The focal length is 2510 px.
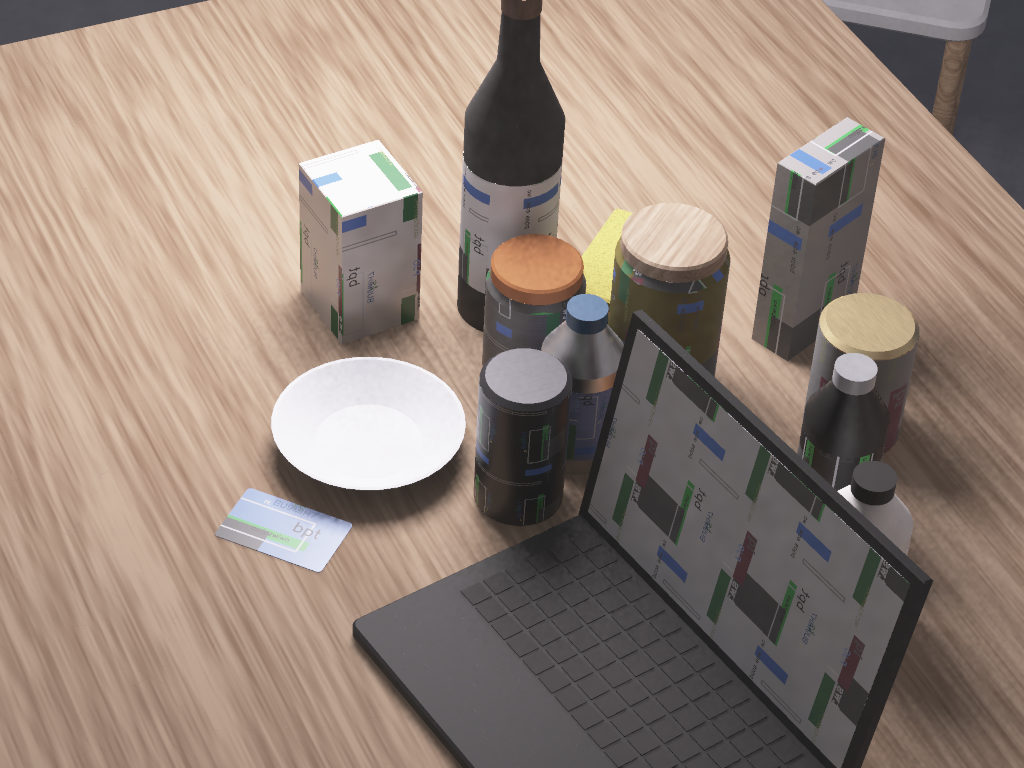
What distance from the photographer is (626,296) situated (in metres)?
1.858

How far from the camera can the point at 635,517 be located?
5.811 ft

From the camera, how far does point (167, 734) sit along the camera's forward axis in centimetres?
167.3

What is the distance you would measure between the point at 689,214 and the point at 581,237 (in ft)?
0.734

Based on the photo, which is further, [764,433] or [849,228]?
[849,228]

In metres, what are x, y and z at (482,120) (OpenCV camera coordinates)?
(-0.022, -0.196, 1.863)

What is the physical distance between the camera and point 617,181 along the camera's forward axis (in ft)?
7.018

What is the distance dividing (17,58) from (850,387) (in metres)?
0.879

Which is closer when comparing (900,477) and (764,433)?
(764,433)

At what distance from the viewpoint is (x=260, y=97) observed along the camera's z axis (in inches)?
86.79

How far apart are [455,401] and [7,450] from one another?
13.20 inches

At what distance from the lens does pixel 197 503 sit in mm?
1833

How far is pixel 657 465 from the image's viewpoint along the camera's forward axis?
1.737m

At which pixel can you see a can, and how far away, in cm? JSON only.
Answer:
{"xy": [522, 436], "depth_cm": 176.5}

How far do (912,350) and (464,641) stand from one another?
15.70 inches

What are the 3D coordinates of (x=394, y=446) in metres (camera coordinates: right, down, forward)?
(-0.088, 0.047, 1.881)

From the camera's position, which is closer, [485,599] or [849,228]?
[485,599]

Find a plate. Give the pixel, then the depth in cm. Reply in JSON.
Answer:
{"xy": [368, 423], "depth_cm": 189.8}

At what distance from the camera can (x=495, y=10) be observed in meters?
2.321
